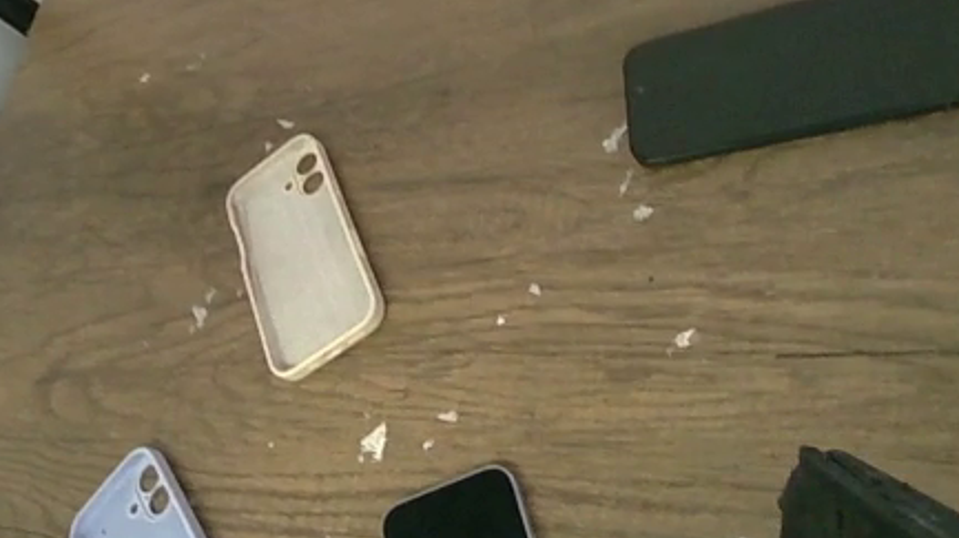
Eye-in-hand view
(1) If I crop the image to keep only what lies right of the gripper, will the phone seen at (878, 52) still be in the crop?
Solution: Yes
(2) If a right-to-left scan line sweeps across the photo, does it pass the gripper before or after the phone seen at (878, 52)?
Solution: After
